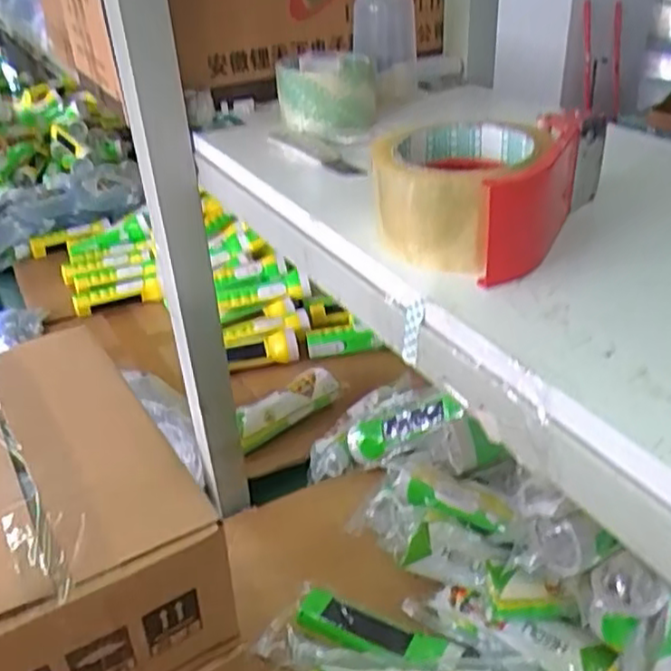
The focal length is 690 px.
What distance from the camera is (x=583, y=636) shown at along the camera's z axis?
566mm

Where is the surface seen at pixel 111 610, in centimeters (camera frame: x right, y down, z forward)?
(-12.7, 15.6, 39.1)

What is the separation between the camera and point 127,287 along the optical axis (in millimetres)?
1383

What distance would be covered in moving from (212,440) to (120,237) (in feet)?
2.958

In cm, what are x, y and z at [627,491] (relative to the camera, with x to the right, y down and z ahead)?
(11.3, 6.0, 26.3)

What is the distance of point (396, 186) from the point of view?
375 millimetres

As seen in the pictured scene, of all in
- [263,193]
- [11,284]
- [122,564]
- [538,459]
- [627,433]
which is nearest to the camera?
[627,433]

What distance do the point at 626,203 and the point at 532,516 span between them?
0.236 metres

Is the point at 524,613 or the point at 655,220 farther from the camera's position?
the point at 524,613

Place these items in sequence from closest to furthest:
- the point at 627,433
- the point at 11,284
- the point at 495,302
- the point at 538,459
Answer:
the point at 627,433 < the point at 538,459 < the point at 495,302 < the point at 11,284

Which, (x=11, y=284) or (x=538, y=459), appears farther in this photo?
(x=11, y=284)

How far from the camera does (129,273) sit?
4.741ft

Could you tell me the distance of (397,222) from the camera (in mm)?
386

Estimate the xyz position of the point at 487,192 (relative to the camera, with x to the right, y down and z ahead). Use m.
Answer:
(0.073, -0.069, 0.329)

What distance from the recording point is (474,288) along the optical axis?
14.26 inches

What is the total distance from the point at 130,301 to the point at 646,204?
110.6 centimetres

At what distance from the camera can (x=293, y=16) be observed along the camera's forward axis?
25.03 inches

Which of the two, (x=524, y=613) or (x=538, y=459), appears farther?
(x=524, y=613)

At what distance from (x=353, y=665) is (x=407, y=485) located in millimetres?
173

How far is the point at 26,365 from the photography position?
57.7cm

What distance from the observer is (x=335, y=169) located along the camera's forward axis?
1.727 ft

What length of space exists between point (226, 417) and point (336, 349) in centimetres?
32.0

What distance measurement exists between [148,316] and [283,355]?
13.51 inches
